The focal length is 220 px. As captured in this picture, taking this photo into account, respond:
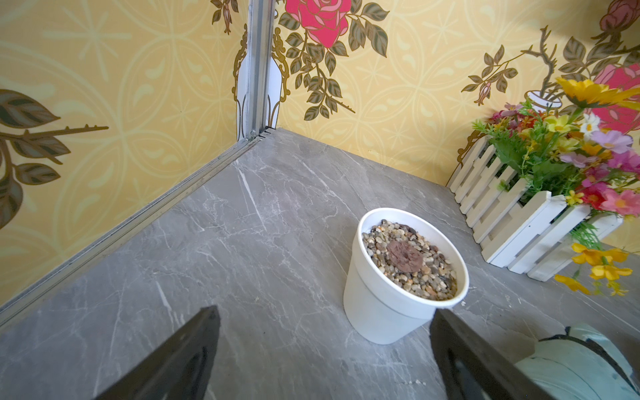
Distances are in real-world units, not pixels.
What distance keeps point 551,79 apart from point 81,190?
0.688 metres

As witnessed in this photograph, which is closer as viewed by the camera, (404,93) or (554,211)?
(554,211)

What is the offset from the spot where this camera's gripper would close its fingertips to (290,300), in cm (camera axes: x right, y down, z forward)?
(-3.0, 4.5, 11.8)

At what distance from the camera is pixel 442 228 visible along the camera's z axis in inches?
14.43

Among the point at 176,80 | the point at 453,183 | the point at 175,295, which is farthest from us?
the point at 453,183

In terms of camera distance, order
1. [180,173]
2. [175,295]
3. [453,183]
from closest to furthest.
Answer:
[175,295]
[180,173]
[453,183]

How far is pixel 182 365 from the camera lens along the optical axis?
7.6 centimetres

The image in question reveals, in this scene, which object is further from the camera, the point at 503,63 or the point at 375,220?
the point at 503,63

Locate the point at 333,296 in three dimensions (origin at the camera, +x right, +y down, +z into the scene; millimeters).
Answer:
(12, 97, 228)

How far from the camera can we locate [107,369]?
0.487 feet

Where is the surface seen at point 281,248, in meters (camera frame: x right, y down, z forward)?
(-0.046, 0.059, 0.258)

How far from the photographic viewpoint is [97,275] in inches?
7.53

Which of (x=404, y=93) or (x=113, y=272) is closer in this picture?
(x=113, y=272)

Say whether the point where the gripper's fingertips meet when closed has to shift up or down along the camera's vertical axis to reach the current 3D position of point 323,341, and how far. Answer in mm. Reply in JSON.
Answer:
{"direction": "down", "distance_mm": 69}

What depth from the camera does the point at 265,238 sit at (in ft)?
0.863

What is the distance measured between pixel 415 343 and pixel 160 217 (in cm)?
29.5

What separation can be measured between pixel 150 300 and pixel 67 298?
57mm

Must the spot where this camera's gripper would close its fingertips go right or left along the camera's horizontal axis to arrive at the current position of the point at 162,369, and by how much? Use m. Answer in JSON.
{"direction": "left", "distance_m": 0.048}

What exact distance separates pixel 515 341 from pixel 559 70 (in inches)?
16.59

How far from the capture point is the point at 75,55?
0.637 ft

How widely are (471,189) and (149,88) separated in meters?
0.525

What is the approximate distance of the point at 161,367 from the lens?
6.6cm

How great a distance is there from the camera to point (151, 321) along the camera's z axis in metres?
0.175

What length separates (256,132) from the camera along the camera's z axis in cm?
51.2

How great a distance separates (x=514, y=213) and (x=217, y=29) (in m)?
0.510

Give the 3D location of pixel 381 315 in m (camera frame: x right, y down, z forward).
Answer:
(0.046, 0.086, 0.169)

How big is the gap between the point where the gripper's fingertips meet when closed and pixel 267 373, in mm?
112
